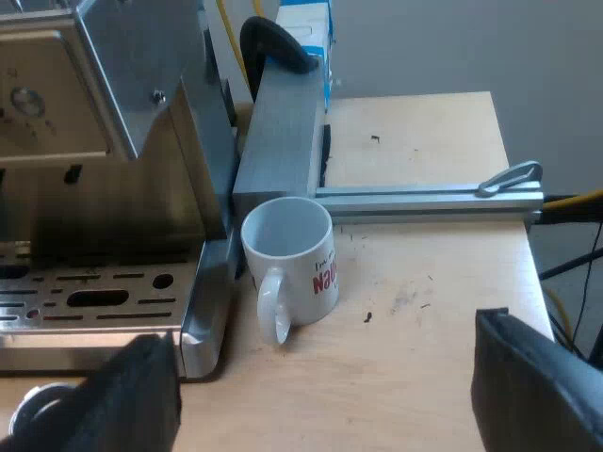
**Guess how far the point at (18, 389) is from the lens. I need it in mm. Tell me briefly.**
Roughly 523 millimeters.

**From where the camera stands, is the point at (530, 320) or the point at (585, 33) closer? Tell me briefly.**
Going with the point at (530, 320).

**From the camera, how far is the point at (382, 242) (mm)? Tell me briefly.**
616 millimeters, roughly.

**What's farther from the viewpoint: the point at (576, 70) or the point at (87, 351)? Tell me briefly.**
The point at (576, 70) is the more distant one.

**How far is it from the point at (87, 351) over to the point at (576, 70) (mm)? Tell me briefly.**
I'd say 1326 millimeters.

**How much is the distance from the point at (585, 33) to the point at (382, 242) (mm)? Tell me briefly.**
approx 1026 millimeters

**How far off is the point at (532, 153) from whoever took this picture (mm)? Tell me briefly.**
It's roughly 1566 millimeters from the lens.

